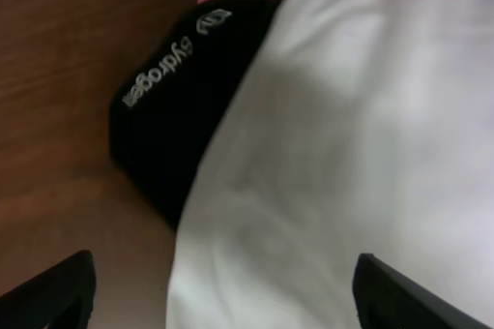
The lateral move that lines the hand up with the cloth seen at (369, 158) is 57 millimeters right.
The depth of the black garment seen at (170, 104) is 162 millimeters.
With respect to the fingers, the black garment seen at (170, 104) is located on the left.
In the pointing direction, the distance still to close between the jaws and the cloth seen at (369, 158) is 41 millimeters.
